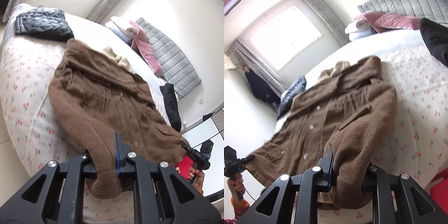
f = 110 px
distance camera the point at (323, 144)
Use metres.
0.28

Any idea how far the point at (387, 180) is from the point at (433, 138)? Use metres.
0.17

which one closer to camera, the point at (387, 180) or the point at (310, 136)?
point at (387, 180)

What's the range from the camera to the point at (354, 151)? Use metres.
0.09

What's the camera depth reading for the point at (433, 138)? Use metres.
0.13

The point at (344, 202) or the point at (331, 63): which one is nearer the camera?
point at (344, 202)

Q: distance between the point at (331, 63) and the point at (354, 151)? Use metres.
1.16

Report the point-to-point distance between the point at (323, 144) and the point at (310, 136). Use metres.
0.08

